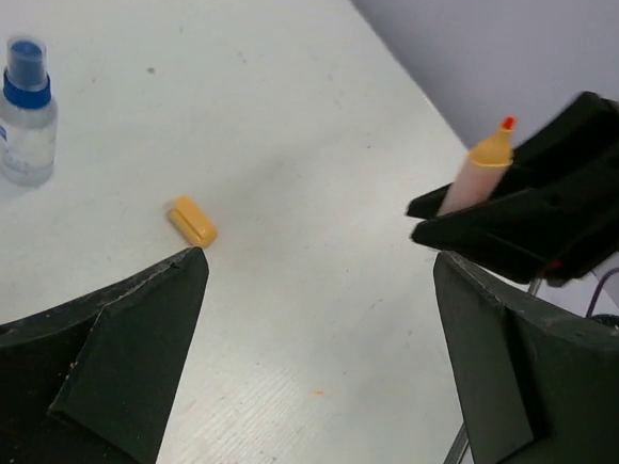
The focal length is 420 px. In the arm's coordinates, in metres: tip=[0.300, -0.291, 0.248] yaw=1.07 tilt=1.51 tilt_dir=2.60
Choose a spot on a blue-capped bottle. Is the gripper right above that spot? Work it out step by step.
Blue-capped bottle: at (27, 101)
Going straight down, the gripper lands at: (166, 381)
Error right in the picture ≈ -0.131 m
Error up in the picture ≈ 0.117 m
Picture right, in the arm's axes = (cos(yaw), sin(yaw)) = (cos(1.07), sin(1.07)) = (0.480, 0.877)
Picture up, in the arm's axes = (-sin(yaw), cos(yaw)) = (-0.877, 0.480)
Move = error right · picture right + error up · picture up = -0.131 · (0.480, 0.877) + 0.117 · (-0.877, 0.480) = (-0.165, -0.059) m
New position = tip + move = (0.300, -0.291) + (-0.165, -0.059) = (0.135, -0.350) m
Length of the move = √((-0.165)² + (-0.059)²) = 0.175 m
Lined up (within 0.02 m)? 0.175 ≥ 0.02, so no
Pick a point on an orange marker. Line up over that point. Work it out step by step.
Orange marker: at (487, 162)
Going straight down, the gripper lands at: (166, 381)
Error right in the picture ≈ 0.083 m
Error up in the picture ≈ 0.068 m
Picture right, in the arm's axes = (cos(yaw), sin(yaw)) = (cos(1.07), sin(1.07)) = (0.480, 0.877)
Picture up, in the arm's axes = (-sin(yaw), cos(yaw)) = (-0.877, 0.480)
Move = error right · picture right + error up · picture up = 0.083 · (0.480, 0.877) + 0.068 · (-0.877, 0.480) = (-0.020, 0.105) m
New position = tip + move = (0.300, -0.291) + (-0.020, 0.105) = (0.280, -0.186) m
Length of the move = √((-0.020)² + 0.105²) = 0.107 m
Lined up already (within 0.02 m)? 0.107 ≥ 0.02, so no
